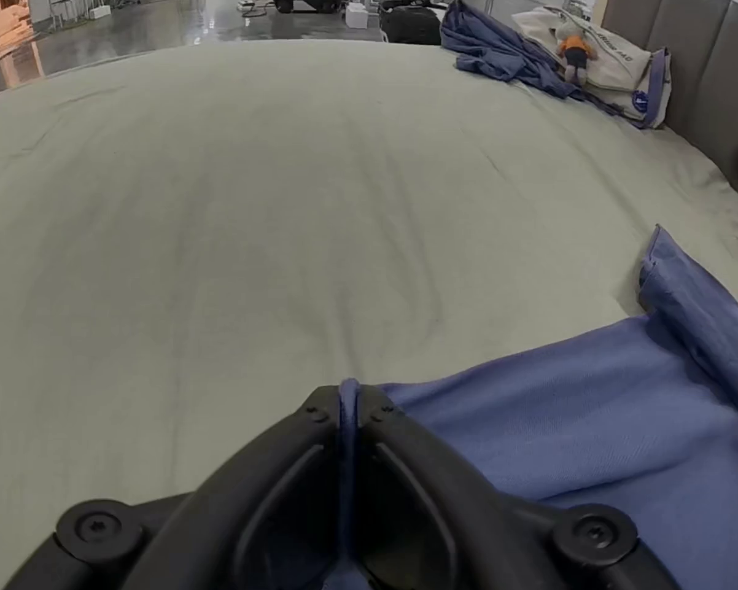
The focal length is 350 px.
Give me the direct distance from point column 614, row 74 to point column 593, row 234. Measure in cm.
=> 51.3
What's the spatial distance between point column 431, row 372 and point column 586, row 171, in cm?
=> 30.6
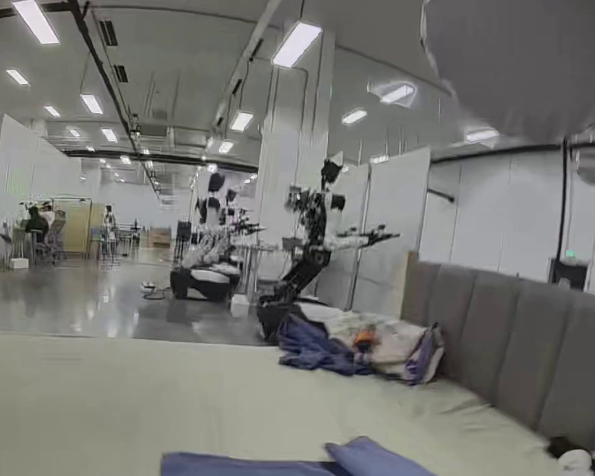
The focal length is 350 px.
Give me the direct distance from point column 211, row 205 to point column 206, row 199. Measure in cm.
=> 10.8
What's the spatial distance between point column 132, row 390 and point column 277, row 192, in cm?
=> 583.9
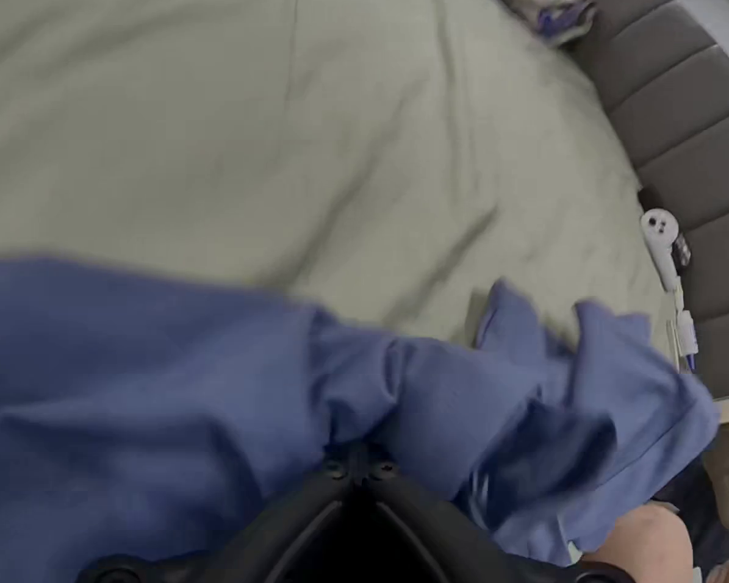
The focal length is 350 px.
Give me the direct distance from point column 479, row 153 to point column 170, row 489. Measure in cm.
=> 25.2
What's the spatial distance between point column 214, row 461 and point column 461, row 318, in cm?
=> 12.3
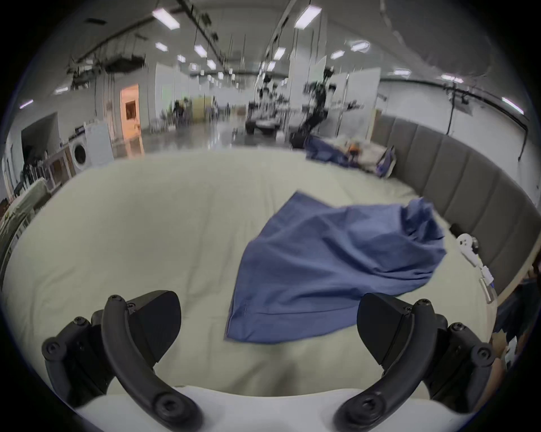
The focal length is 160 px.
Give me the direct distance from point column 221, row 311 to point column 378, row 166. Measure in cm.
=> 86.3
What's the spatial distance between point column 392, row 243 and point column 334, row 155, in cm?
=> 62.4
